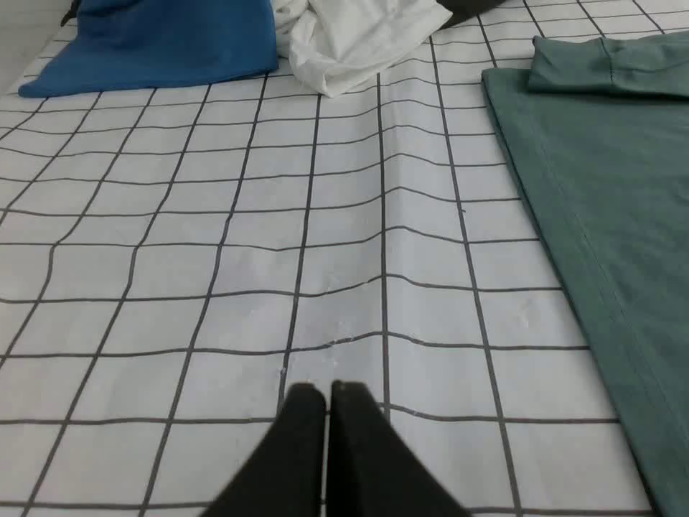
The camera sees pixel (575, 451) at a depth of 25.4 centimetres.
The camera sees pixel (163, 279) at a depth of 35.1 centimetres.
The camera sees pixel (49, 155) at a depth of 47.0 centimetres.
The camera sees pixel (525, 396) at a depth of 27.6 centimetres.
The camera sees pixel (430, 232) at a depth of 36.3 centimetres.
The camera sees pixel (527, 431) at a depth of 26.2 centimetres.
